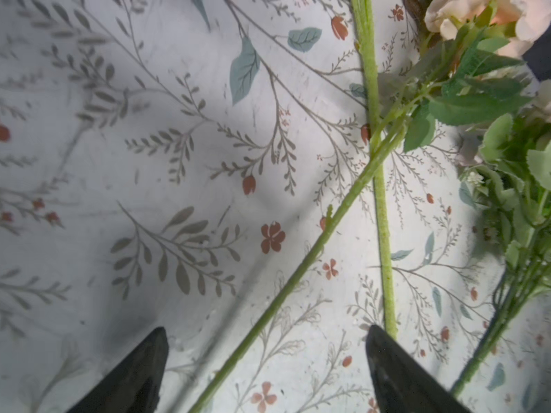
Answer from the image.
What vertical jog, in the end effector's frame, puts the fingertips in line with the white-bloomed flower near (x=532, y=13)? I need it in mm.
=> Shift 127 millimetres up.
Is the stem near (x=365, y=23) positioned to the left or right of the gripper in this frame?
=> Right, I think.
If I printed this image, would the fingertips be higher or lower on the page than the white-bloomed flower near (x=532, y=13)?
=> The fingertips are lower in the image.
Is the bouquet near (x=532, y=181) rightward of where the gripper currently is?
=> Yes.
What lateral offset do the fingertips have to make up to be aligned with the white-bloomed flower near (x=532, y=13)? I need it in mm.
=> It comes to 181 millimetres to the right.
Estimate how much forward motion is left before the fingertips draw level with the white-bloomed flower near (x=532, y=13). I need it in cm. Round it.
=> Around 13 centimetres to go.
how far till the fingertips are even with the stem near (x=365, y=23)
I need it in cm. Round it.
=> Estimated 15 centimetres.
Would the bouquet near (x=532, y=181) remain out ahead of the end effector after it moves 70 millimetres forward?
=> Yes.
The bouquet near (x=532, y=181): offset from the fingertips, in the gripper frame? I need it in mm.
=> Shift 202 millimetres to the right, 25 millimetres up and 102 millimetres forward.
